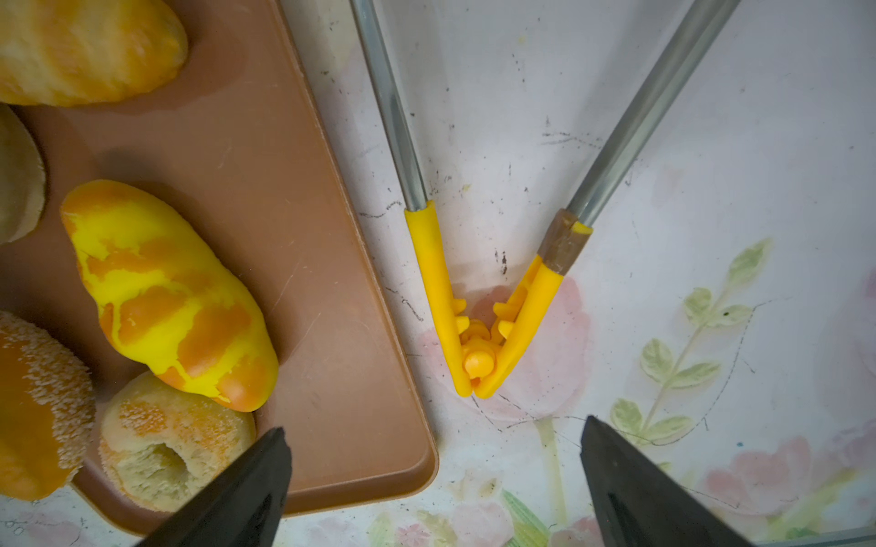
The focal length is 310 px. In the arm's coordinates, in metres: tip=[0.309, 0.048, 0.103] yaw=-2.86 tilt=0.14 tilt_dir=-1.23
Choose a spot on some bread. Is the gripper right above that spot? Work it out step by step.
Bread: at (83, 52)
Going straight down, the gripper lands at: (437, 333)
Gap right in the image ≈ -0.126 m
Gap up in the image ≈ 0.111 m
Image right, in the arm's axes = (cos(yaw), sin(yaw)) = (cos(-2.86), sin(-2.86)) = (-0.961, -0.278)
Image up, in the arm's axes = (-sin(yaw), cos(yaw)) = (0.278, -0.961)
Move = gap right × image right + gap up × image up = -0.126 × (-0.961, -0.278) + 0.111 × (0.278, -0.961) = (0.152, -0.072) m
Goal = tip + move = (0.309, 0.048) + (0.152, -0.072) = (0.461, -0.024) m
Distance to move = √(0.152² + (-0.072)²) = 0.168 m
Lined up (within 0.02 m)? 0.168 ≥ 0.02, so no
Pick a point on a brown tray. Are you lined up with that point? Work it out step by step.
Brown tray: at (220, 143)
Going straight down, the gripper lands at: (437, 333)
Gap right in the image ≈ -0.105 m
Gap up in the image ≈ 0.083 m
Image right, in the arm's axes = (cos(yaw), sin(yaw)) = (cos(-2.86), sin(-2.86)) = (-0.961, -0.278)
Image up, in the arm's axes = (-sin(yaw), cos(yaw)) = (0.278, -0.961)
Move = gap right × image right + gap up × image up = -0.105 × (-0.961, -0.278) + 0.083 × (0.278, -0.961) = (0.124, -0.051) m
Goal = tip + move = (0.309, 0.048) + (0.124, -0.051) = (0.433, -0.003) m
Distance to move = √(0.124² + (-0.051)²) = 0.134 m
Lined up (within 0.02 m)? 0.134 ≥ 0.02, so no
